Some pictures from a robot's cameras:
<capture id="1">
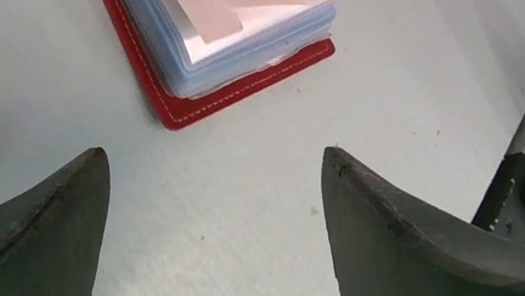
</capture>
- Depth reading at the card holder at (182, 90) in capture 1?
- approximately 18.7cm
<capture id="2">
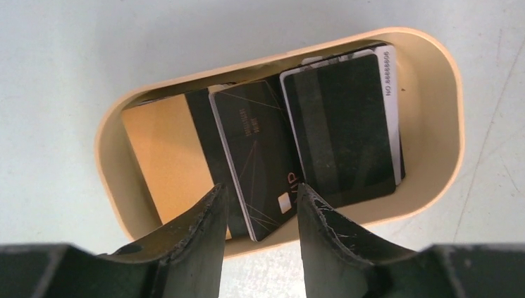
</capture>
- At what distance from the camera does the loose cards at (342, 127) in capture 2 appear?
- approximately 17.5cm
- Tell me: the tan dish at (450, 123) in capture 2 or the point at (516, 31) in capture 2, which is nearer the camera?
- the tan dish at (450, 123) in capture 2
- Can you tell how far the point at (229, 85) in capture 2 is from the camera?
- approximately 15.7cm
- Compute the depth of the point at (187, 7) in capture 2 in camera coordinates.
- approximately 17.5cm
